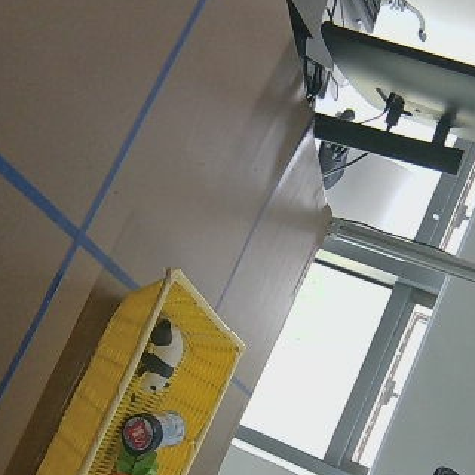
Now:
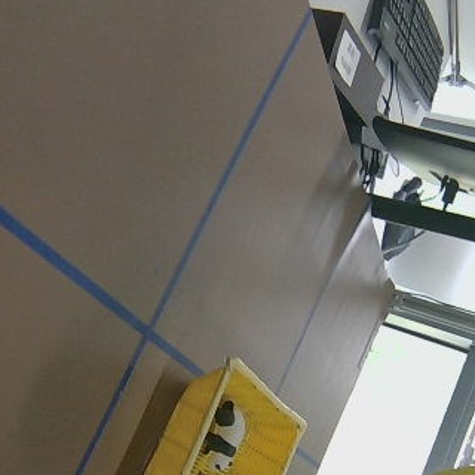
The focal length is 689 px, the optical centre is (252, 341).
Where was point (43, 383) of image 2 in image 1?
out of view
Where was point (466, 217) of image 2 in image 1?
[410, 138]
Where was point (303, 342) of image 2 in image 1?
[241, 263]
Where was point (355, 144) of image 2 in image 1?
[300, 55]
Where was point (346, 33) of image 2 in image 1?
out of view
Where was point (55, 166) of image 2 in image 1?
out of view
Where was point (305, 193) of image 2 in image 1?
[248, 98]
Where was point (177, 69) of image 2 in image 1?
out of view
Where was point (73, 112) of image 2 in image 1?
out of view
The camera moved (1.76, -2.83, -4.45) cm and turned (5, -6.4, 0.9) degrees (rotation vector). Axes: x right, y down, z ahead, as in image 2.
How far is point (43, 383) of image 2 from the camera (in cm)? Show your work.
In image 1: out of view, so can't triangulate
Depth by eye ~ 56.9 cm
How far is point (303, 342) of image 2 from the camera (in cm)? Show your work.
In image 1: (241, 263)
Lens distortion: small
With the camera's turn undone = (241, 263) rotated by (-5, 6.4, -0.9) degrees = (317, 323)
Disparity in y = 323 - 342 = -19 px
Pixels from centre = 323 - 341 = -18 px
Depth = (focal length * move down - pixels from centre * move ahead) / disparity = (689 * (-2.83) - (-18) * (-4.45)) / (-19) = (-1949.87 - 80.1) / (-19) = -2029.97 / (-19) = 106.8 cm
